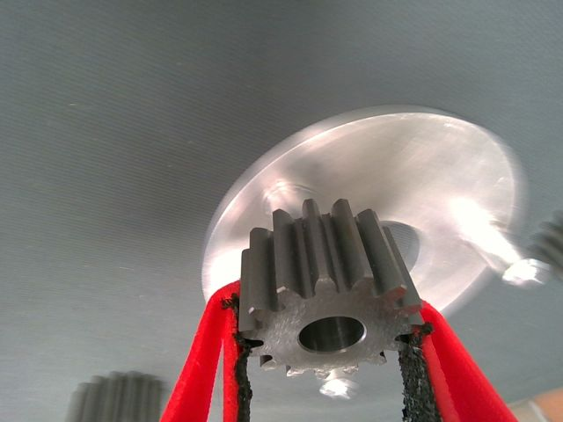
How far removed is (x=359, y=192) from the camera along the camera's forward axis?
4.78 inches

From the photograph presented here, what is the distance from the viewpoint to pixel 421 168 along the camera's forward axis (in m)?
0.12

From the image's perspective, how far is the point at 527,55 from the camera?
11.1 centimetres

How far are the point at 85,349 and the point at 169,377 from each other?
0.05m

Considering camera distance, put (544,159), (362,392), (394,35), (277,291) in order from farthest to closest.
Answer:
(362,392) > (544,159) > (394,35) > (277,291)

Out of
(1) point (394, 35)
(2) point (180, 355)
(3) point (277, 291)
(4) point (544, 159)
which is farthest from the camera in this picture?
(2) point (180, 355)

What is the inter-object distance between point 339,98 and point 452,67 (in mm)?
38

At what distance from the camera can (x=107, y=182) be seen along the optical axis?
105mm

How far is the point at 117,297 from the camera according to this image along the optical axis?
0.13 meters

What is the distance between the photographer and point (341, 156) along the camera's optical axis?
0.364 feet

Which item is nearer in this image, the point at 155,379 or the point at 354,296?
the point at 354,296

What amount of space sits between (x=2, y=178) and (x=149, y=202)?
0.131 feet

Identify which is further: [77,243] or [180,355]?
[180,355]

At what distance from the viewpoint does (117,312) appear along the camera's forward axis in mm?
139

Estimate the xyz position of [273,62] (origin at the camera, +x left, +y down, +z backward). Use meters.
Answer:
(0.004, -0.042, -0.095)

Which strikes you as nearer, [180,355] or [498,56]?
[498,56]

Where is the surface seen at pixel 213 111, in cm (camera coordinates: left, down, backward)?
(2.2, -3.0, -9.9)

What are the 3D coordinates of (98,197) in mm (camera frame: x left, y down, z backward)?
(60, -5, -107)

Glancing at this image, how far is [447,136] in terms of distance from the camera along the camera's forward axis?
0.11 meters

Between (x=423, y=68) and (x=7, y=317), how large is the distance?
0.17m

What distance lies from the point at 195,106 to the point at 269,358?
0.07 meters

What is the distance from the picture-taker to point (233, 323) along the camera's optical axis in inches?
3.03

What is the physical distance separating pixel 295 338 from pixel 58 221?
0.281 feet
